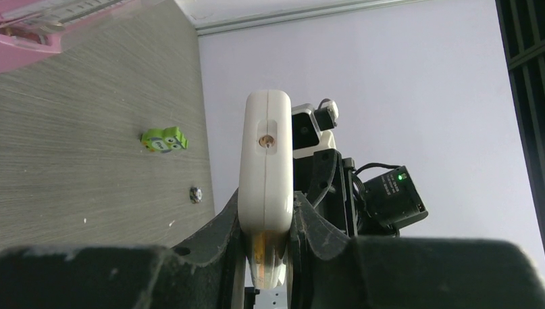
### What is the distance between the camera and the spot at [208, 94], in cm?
Maybe 92.5 centimetres.

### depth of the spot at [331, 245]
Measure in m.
Around 0.074 metres.

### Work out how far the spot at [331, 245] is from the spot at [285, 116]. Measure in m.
About 0.047 metres apart.

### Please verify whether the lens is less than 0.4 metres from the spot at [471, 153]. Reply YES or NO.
NO

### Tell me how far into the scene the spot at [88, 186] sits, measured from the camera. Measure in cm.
37.5 centimetres from the camera.

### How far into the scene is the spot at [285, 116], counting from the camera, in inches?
It's 4.0 inches away.

